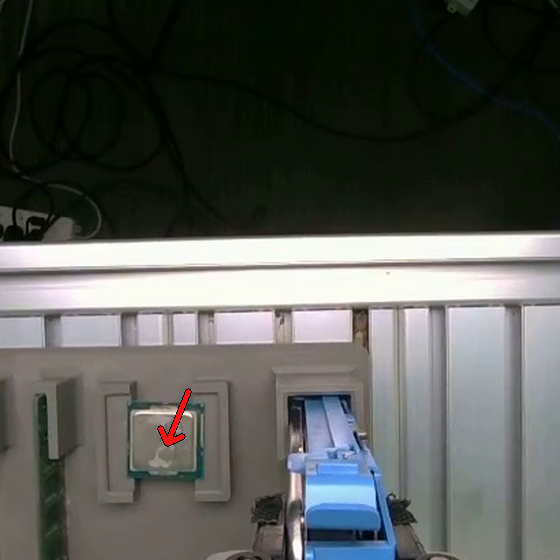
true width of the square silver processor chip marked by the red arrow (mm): 37
